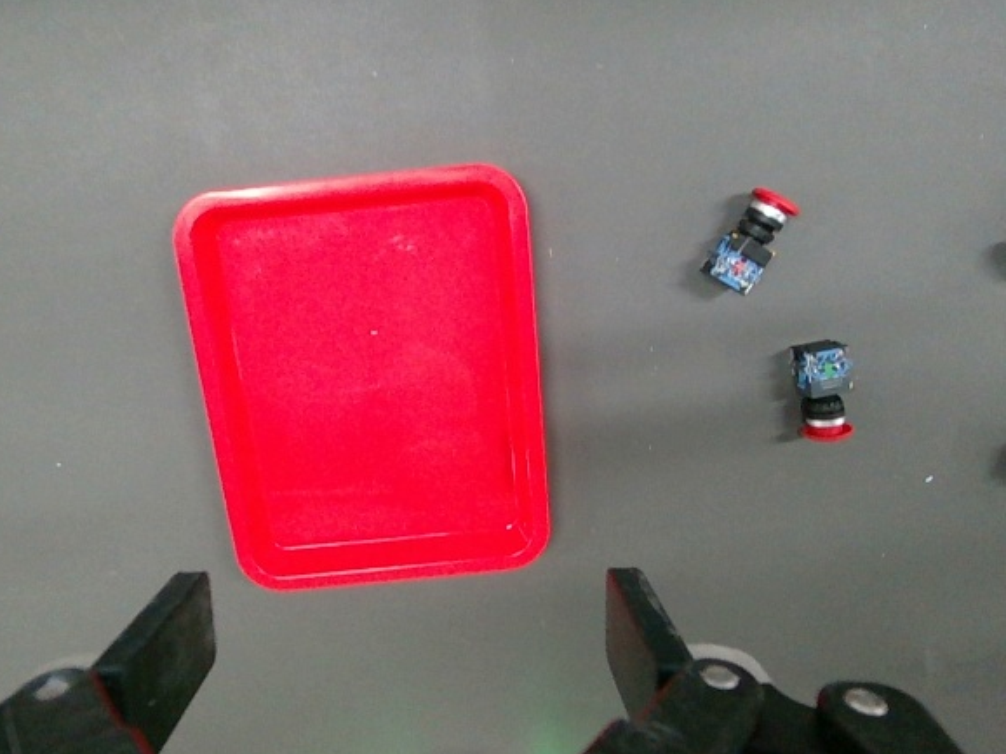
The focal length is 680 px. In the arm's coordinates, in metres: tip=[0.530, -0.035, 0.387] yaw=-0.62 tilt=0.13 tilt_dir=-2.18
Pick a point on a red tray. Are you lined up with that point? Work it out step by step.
Red tray: pixel (362, 307)
Where the gripper would land: (440, 329)
Gap right in the picture: about -0.062 m
Gap up in the picture: about 0.020 m
Picture right, in the arm's axes = (cos(yaw), sin(yaw)) = (cos(-0.62), sin(-0.62)) = (0.814, -0.581)
Picture up, in the arm's axes = (-sin(yaw), cos(yaw)) = (0.581, 0.814)
Move = gap right * picture right + gap up * picture up = -0.062 * (0.814, -0.581) + 0.020 * (0.581, 0.814) = (-0.039, 0.052) m
Goal = tip + move = (0.530, -0.035) + (-0.039, 0.052) = (0.491, 0.017) m
Distance to move = sqrt((-0.039)^2 + 0.052^2) = 0.065 m
Lined up (within 0.02 m)? 0.065 >= 0.02, so no
